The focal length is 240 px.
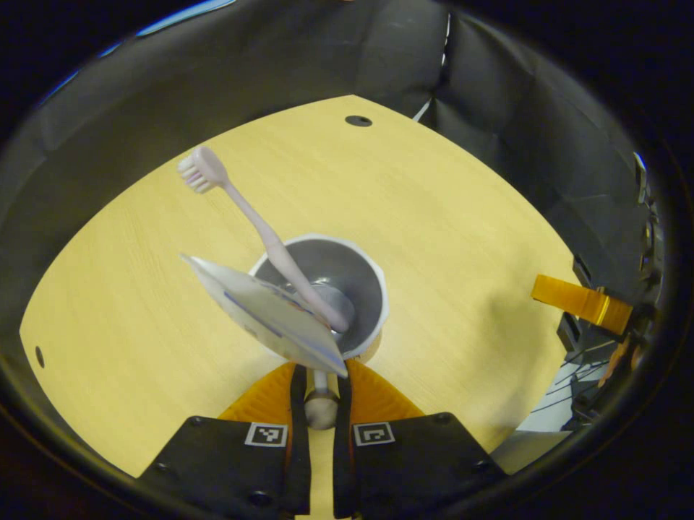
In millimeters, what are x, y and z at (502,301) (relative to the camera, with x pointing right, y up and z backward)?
(219, -62, -267)

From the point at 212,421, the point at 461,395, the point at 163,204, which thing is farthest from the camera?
the point at 163,204

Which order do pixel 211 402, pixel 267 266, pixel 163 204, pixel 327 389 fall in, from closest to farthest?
pixel 327 389 → pixel 267 266 → pixel 211 402 → pixel 163 204

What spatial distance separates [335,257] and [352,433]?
0.381 ft

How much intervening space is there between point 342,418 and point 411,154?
1.457ft

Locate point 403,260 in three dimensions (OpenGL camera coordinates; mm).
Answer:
(68, 0, -275)

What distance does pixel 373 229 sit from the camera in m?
0.289

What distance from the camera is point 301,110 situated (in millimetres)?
423

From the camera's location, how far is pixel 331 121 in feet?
1.341

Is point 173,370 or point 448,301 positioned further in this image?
point 448,301

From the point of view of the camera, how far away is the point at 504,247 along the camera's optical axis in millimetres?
308

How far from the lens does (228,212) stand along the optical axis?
0.894 ft

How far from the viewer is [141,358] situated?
16.6cm

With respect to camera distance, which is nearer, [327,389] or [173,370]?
[327,389]

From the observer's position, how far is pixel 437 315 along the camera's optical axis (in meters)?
0.249

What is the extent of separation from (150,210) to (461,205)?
49.4 cm

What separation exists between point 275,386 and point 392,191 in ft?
1.028

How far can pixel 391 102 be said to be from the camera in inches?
23.25

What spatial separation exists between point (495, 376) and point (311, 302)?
275 millimetres

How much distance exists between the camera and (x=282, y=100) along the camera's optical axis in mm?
386

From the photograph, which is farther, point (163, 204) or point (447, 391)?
point (163, 204)

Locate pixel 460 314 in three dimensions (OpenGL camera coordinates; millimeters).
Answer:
(140, -73, -252)

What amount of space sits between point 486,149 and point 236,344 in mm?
937
